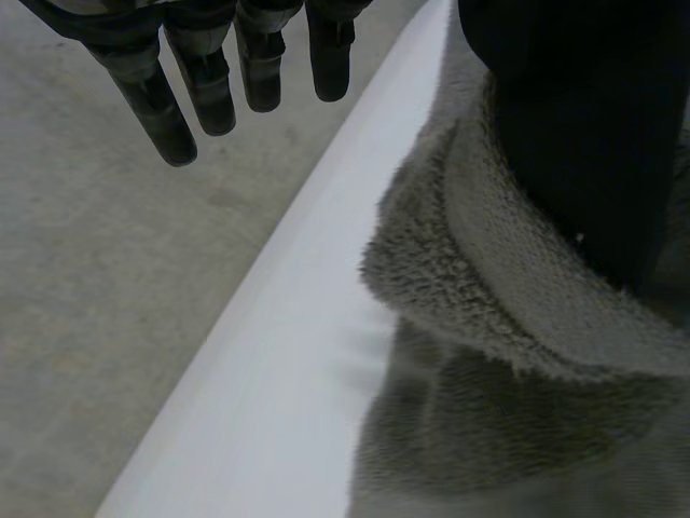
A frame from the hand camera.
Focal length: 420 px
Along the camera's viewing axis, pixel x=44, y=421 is 0.594 meters out.
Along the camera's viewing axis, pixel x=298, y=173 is 0.803 meters out.
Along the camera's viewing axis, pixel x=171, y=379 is 0.675 meters out.
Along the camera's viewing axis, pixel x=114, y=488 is 0.609 meters out.
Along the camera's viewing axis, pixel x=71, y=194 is 0.626 meters out.
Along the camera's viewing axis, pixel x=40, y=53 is 0.619 meters out.
